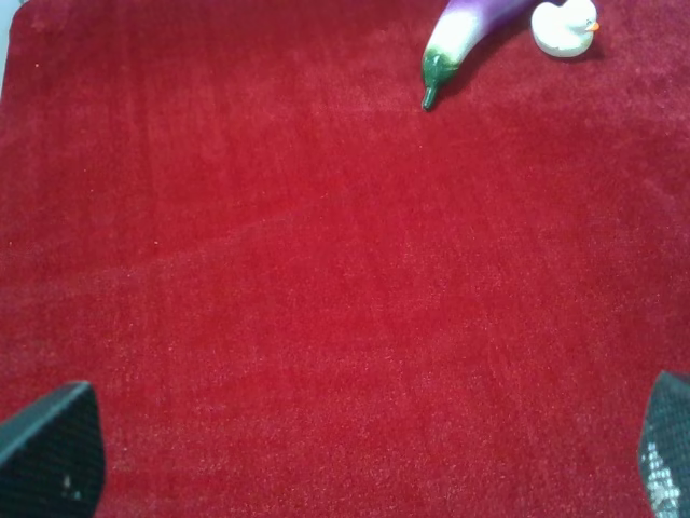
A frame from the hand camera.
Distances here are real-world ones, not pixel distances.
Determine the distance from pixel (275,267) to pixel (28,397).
162 mm
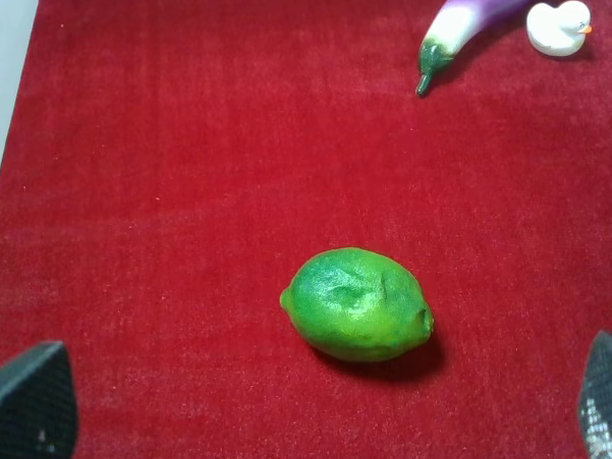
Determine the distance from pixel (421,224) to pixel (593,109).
179 mm
